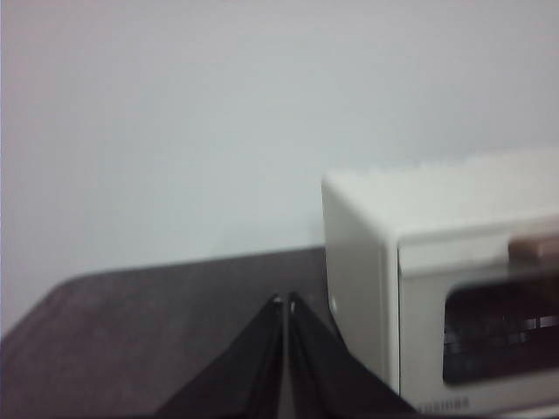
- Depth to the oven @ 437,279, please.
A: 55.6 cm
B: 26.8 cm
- B
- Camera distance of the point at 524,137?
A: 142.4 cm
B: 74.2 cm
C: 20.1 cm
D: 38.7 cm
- B
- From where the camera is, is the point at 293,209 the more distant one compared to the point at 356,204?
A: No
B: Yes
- B
